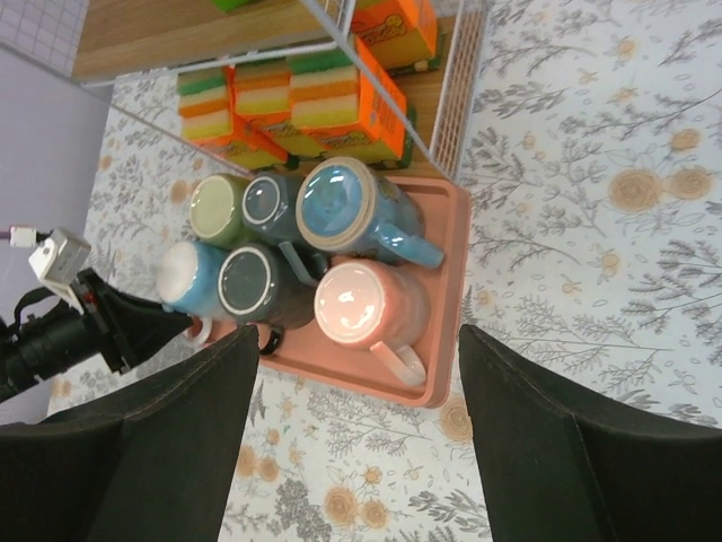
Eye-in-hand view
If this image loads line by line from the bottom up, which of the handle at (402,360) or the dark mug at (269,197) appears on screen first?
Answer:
the handle
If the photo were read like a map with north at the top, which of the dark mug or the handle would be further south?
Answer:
the handle
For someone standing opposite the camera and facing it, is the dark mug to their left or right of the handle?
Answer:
right
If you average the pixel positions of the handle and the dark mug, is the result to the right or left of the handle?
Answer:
left
